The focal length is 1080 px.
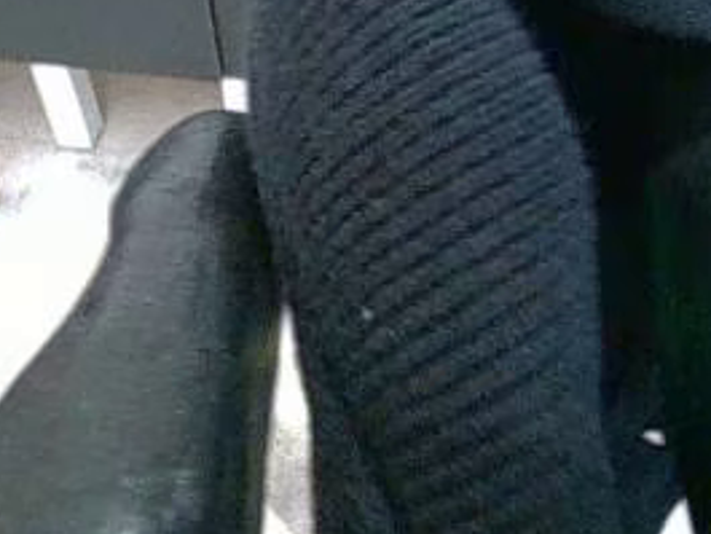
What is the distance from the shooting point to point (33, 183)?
40.32 inches

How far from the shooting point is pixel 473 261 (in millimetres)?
65

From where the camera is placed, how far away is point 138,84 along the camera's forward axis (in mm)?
1090

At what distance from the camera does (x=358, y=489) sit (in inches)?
2.74

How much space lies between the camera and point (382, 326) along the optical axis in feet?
0.220

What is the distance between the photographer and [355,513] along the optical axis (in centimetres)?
7.0

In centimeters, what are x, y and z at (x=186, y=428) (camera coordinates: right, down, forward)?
(-0.9, 0.9, 6.2)

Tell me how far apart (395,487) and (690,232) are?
0.034 meters

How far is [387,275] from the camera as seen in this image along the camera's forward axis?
0.219 ft

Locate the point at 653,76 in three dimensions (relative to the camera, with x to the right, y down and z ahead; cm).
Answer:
(2.6, -1.7, 9.2)

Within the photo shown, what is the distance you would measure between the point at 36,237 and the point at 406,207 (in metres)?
0.968

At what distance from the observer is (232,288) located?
2.83 inches

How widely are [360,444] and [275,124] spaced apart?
0.022m

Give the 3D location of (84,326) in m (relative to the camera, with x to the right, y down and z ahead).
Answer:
(-0.017, 0.004, 0.068)

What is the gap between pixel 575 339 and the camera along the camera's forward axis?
0.218 feet
